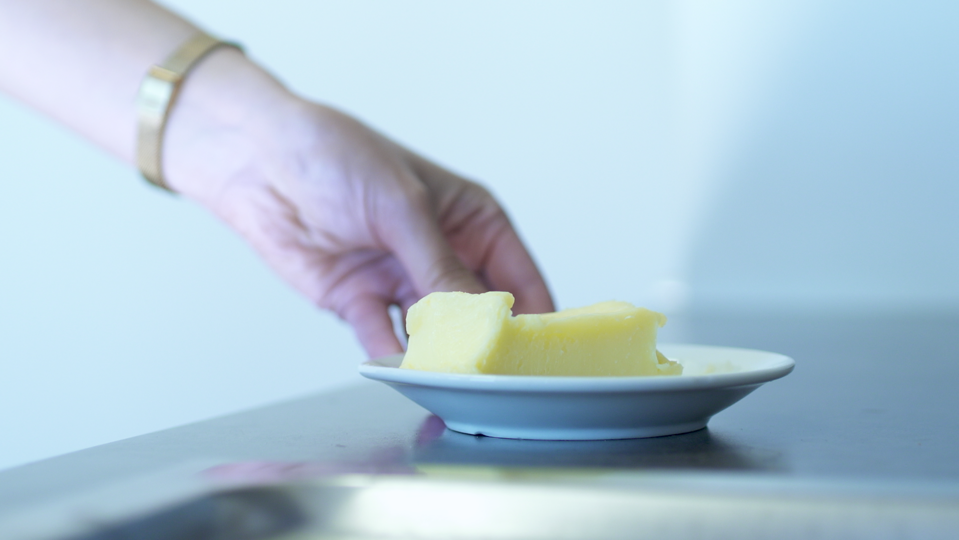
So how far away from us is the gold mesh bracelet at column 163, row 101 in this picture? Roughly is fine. 20 inches.
